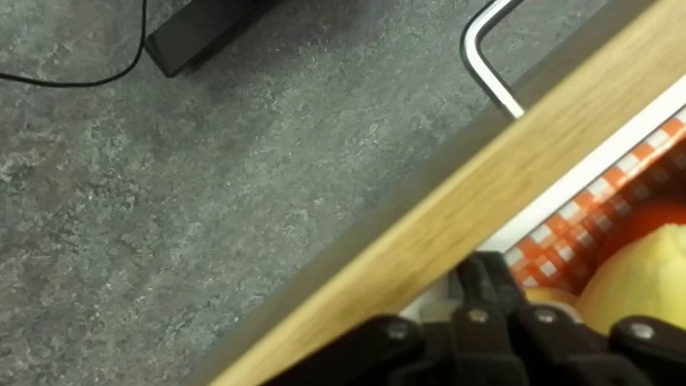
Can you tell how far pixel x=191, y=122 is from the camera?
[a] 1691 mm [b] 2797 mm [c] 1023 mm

[c]

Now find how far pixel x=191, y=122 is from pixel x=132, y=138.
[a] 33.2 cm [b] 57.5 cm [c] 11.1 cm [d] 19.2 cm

[c]

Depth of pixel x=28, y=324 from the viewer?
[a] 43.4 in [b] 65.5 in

[a]

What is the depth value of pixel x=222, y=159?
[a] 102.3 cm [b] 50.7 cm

[a]

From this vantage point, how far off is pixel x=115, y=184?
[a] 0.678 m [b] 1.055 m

[b]

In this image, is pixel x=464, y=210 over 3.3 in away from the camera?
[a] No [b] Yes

[b]

